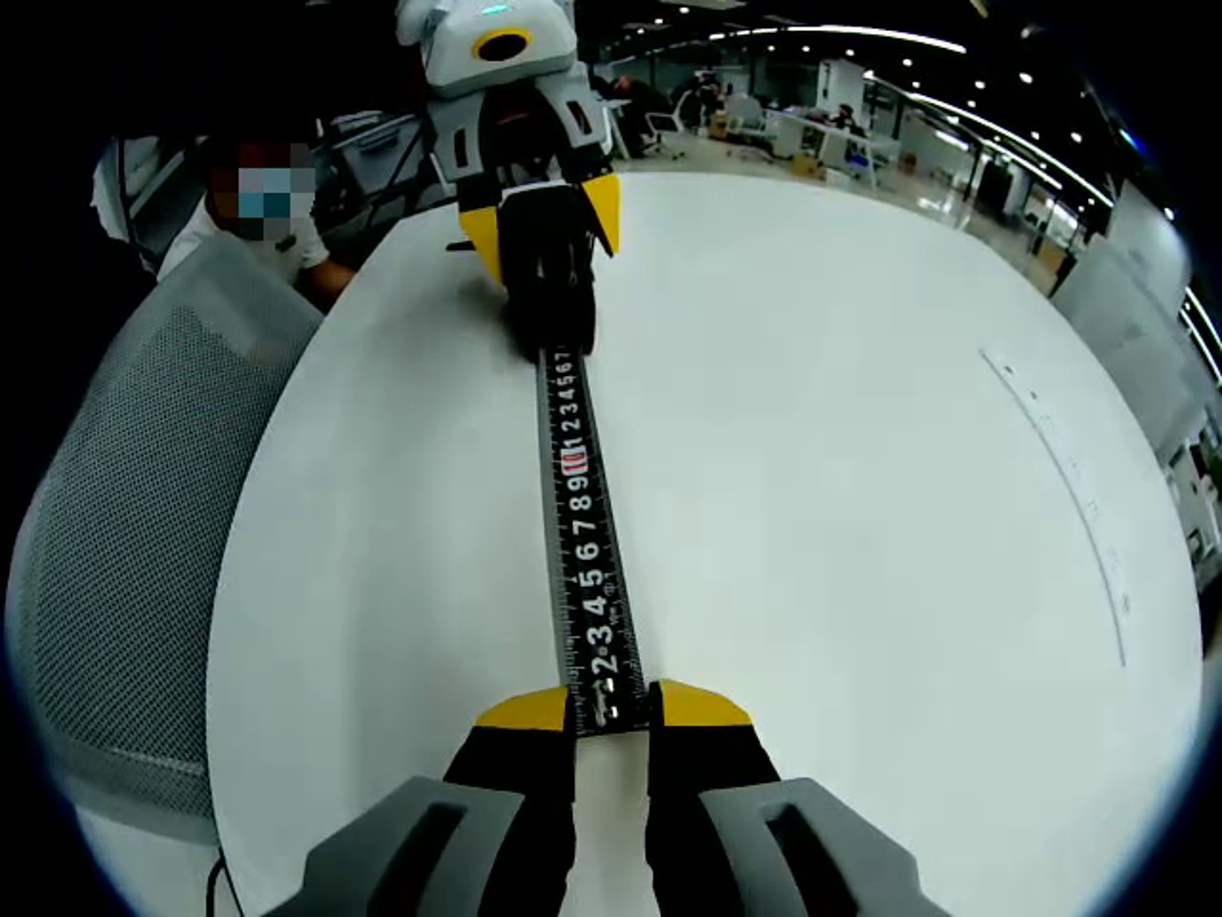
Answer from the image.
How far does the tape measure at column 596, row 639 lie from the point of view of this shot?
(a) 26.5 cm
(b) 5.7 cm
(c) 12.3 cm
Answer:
c
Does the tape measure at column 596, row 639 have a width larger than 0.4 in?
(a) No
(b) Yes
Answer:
b
